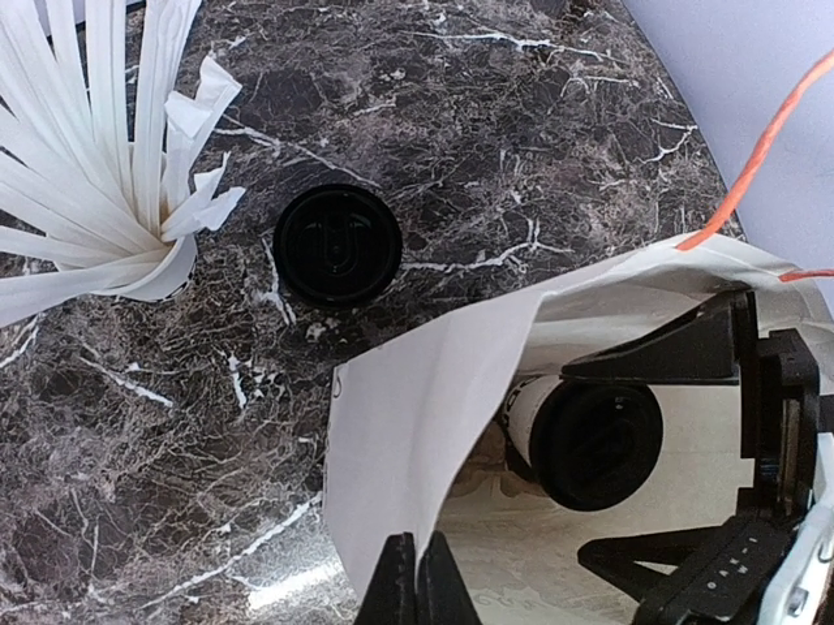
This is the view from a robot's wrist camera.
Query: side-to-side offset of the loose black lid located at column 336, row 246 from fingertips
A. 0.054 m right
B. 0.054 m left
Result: B
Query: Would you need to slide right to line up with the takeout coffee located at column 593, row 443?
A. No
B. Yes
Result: B
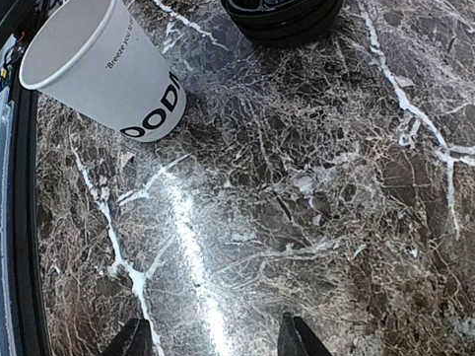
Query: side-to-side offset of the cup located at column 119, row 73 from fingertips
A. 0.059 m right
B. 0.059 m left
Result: B
